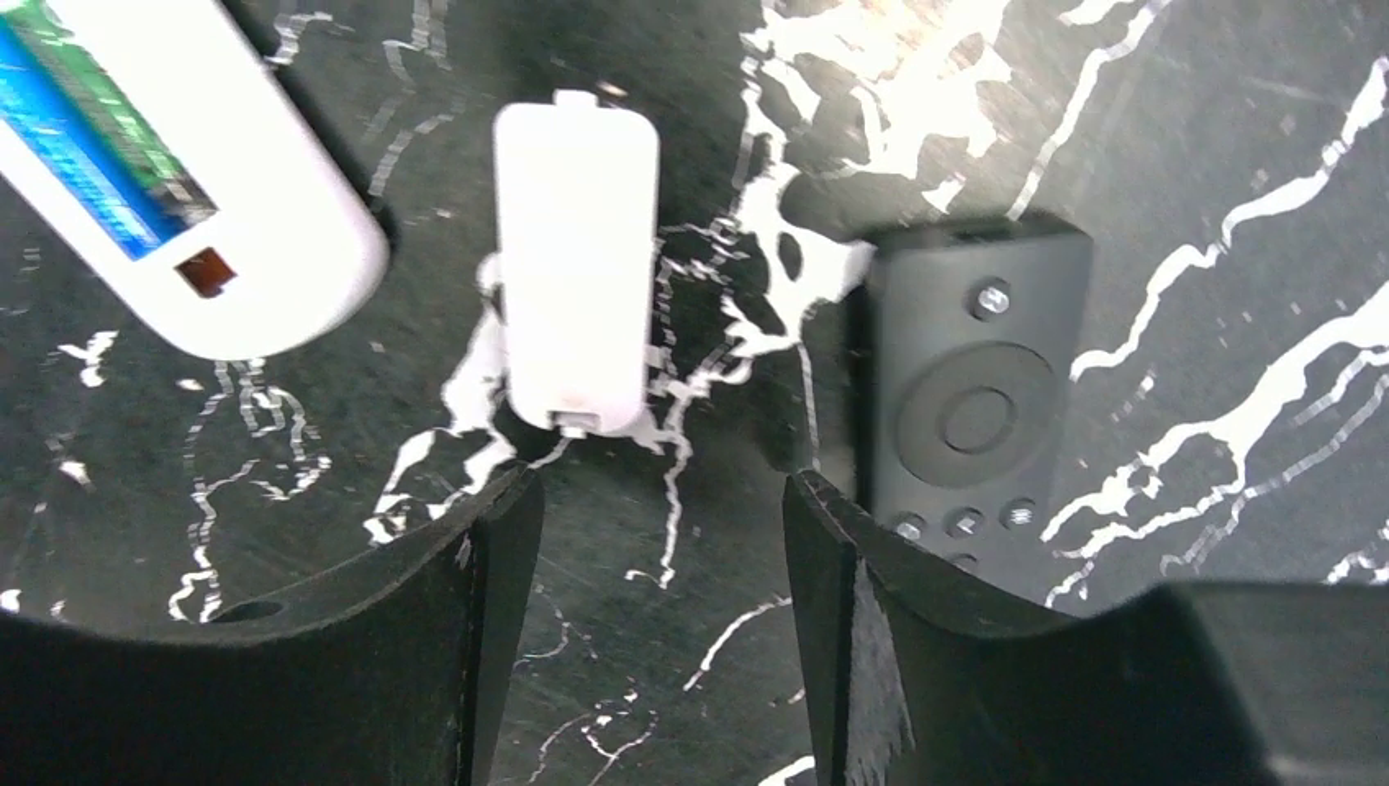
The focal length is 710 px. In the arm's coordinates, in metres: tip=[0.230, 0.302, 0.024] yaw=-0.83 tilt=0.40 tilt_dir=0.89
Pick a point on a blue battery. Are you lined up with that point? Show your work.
Blue battery: pixel (41, 113)
Going straight down, the gripper lands at: (662, 459)
Offset right in the image: about -0.090 m
Offset up in the image: about 0.075 m
Image right, in the arm's axes = (cos(yaw), sin(yaw)) = (cos(-0.83), sin(-0.83)) = (0.675, -0.738)
Image up, in the arm's axes = (-sin(yaw), cos(yaw)) = (0.738, 0.675)
Move = offset right * image right + offset up * image up = -0.090 * (0.675, -0.738) + 0.075 * (0.738, 0.675) = (-0.005, 0.117) m
Target = tip + move = (0.230, 0.302) + (-0.005, 0.117) = (0.225, 0.419) m
Length of the move = sqrt((-0.005)^2 + 0.117^2) = 0.117 m
Lined up (within 0.02 m)? 0.117 >= 0.02, so no
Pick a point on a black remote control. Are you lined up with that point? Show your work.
Black remote control: pixel (981, 282)
Going straight down, the gripper lands at: (662, 459)
Offset right in the image: about 0.057 m
Offset up in the image: about 0.046 m
Image right, in the arm's axes = (cos(yaw), sin(yaw)) = (cos(-0.83), sin(-0.83)) = (0.675, -0.738)
Image up, in the arm's axes = (-sin(yaw), cos(yaw)) = (0.738, 0.675)
Move = offset right * image right + offset up * image up = 0.057 * (0.675, -0.738) + 0.046 * (0.738, 0.675) = (0.072, -0.011) m
Target = tip + move = (0.230, 0.302) + (0.072, -0.011) = (0.302, 0.291) m
Length of the move = sqrt(0.072^2 + (-0.011)^2) = 0.073 m
Lined up (within 0.02 m)? 0.073 >= 0.02, so no
